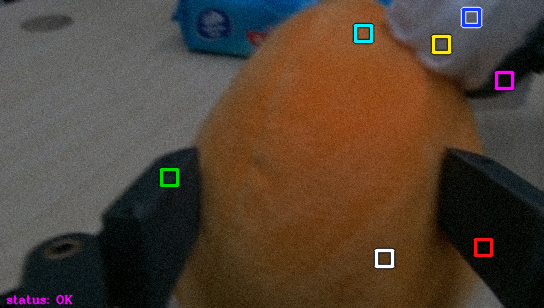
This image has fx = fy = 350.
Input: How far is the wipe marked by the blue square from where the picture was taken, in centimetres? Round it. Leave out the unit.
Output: 11
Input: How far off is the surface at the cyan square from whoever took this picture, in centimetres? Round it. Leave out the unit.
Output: 11
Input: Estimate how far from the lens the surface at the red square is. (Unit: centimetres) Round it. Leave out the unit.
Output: 7
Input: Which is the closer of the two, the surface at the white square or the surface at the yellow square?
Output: surface at the white square
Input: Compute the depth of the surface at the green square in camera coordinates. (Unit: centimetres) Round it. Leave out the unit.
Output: 8
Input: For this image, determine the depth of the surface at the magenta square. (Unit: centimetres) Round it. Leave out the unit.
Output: 12
